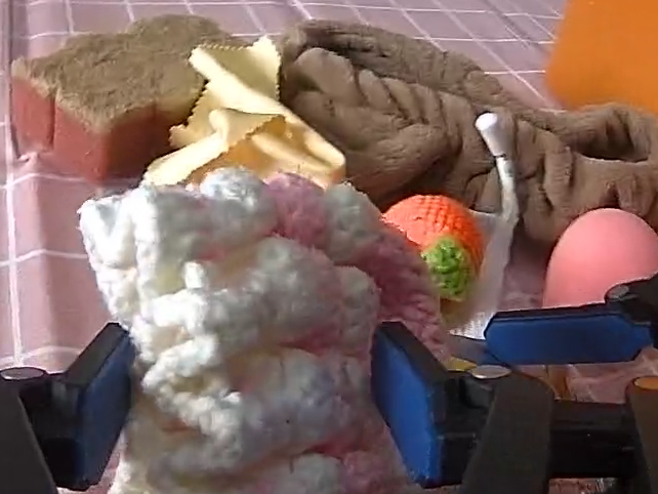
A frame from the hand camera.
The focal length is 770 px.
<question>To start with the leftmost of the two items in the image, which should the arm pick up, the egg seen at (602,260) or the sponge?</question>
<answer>The sponge</answer>
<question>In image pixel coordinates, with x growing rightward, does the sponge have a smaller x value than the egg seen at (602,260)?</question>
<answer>Yes</answer>
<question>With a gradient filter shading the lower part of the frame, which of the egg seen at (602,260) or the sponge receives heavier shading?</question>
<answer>The egg</answer>
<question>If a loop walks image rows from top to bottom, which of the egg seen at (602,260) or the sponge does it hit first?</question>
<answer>The sponge</answer>
